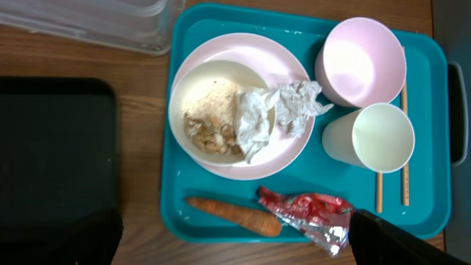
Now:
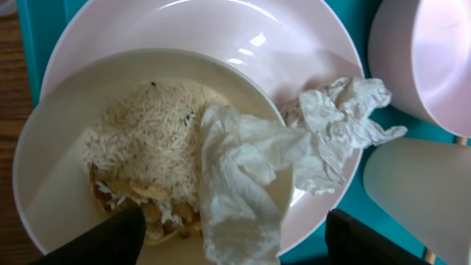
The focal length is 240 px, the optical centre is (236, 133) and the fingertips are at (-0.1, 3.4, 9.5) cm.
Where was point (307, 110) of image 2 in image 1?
[281, 89]
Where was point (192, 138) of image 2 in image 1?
[231, 102]
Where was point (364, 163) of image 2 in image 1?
[321, 133]
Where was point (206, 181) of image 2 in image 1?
[239, 108]
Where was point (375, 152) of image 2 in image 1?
[326, 127]
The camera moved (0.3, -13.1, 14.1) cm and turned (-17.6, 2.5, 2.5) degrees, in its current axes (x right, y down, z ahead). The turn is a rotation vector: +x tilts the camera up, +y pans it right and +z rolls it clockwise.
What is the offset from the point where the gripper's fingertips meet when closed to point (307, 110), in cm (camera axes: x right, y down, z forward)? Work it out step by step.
In image 1: (281, 89)
Lens distortion: small
Without the rotation = (281, 89) rotated by (17.6, -2.5, -2.5) degrees = (271, 4)
Parallax in y = 4 − 110 = -106 px
Pixels from centre = 4 − 133 = -129 px
Depth = (focal length × move down − pixels from centre × move ahead) ÷ parallax = (240 × (-13.1) − (-129) × 14.1) ÷ (-106) = (-3144 − (-1818.9)) ÷ (-106) = -1325.1 ÷ (-106) = 12.5 cm
Right of the camera = (x − centre x) × depth ÷ focal length = (307 − 236) × 12.5 ÷ 240 = 3.7 cm
Down from the camera = (y − centre y) × depth ÷ focal length = (110 − 133) × 12.5 ÷ 240 = -1.2 cm
Offset = (right, down, depth) − fingertips = (3.7, -1.2, 12.5) − (-0.1, 3.4, 9.5) = (3.8, -4.6, 3.0) cm
Would closing now pinch that exact spot? no
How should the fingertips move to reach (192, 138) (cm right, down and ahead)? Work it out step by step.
In image 1: (231, 102)
Lens distortion: small
Without the rotation = (231, 102) rotated by (17.6, -2.5, -2.5) degrees = (216, 22)
Parallax in y = 22 − 138 = -116 px
Pixels from centre = 22 − 133 = -111 px
Depth = (focal length × move down − pixels from centre × move ahead) ÷ parallax = (240 × (-13.1) − (-111) × 14.1) ÷ (-116) = (-3144 − (-1565.1)) ÷ (-116) = -1578.9 ÷ (-116) = 13.6 cm
Right of the camera = (x − centre x) × depth ÷ focal length = (192 − 236) × 13.6 ÷ 240 = -2.5 cm
Down from the camera = (y − centre y) × depth ÷ focal length = (138 − 133) × 13.6 ÷ 240 = 0.3 cm
Offset = (right, down, depth) − fingertips = (-2.5, 0.3, 13.6) − (-0.1, 3.4, 9.5) = (-2.4, -3.1, 4.1) cm
Would closing now pinch that exact spot? no
